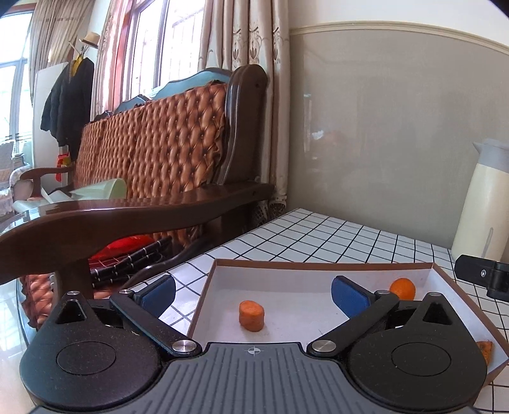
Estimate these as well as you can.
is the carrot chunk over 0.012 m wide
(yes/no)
Yes
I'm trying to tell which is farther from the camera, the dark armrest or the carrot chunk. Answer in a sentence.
That would be the dark armrest.
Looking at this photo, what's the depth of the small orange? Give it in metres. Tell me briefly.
Around 0.251 m.
